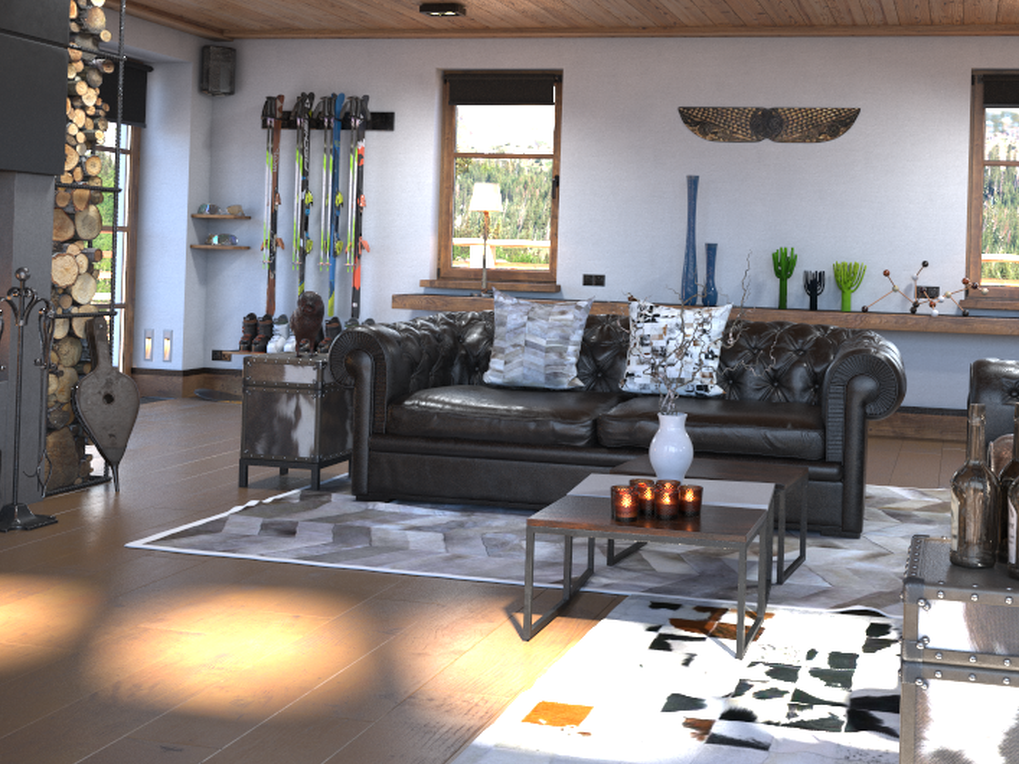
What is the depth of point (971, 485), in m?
2.236
